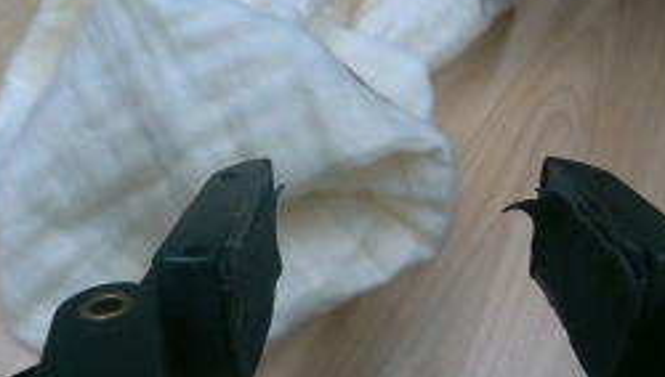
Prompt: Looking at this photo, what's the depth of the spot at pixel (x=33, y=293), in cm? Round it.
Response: roughly 15 centimeters

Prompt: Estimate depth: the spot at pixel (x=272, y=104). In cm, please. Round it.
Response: roughly 13 centimeters

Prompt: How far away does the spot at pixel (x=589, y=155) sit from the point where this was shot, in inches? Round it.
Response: roughly 8 inches

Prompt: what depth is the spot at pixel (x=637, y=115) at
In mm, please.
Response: roughly 208 millimeters

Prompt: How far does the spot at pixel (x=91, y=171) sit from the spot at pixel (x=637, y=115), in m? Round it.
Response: roughly 0.18 meters

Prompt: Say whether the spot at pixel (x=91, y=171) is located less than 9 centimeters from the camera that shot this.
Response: no

